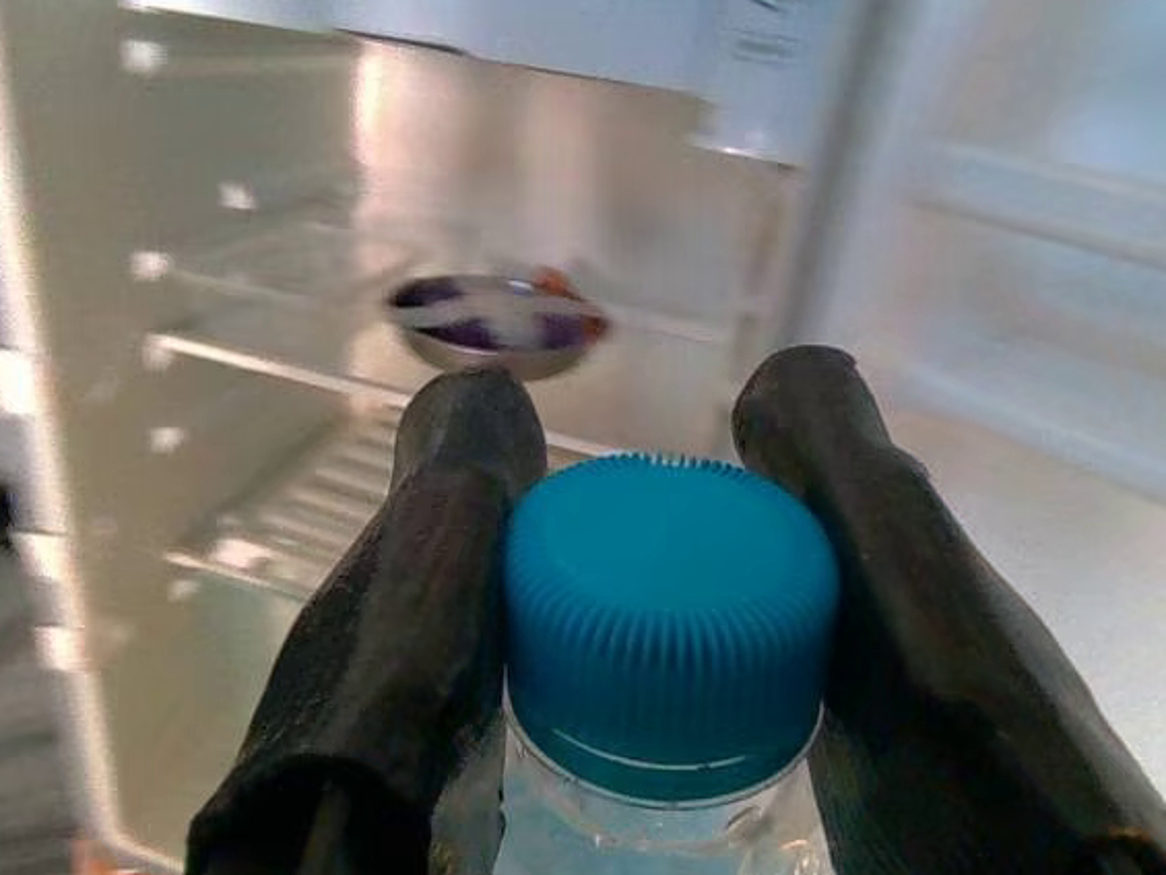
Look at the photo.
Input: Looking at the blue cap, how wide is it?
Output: 26 mm.
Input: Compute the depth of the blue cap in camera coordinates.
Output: 66 mm.
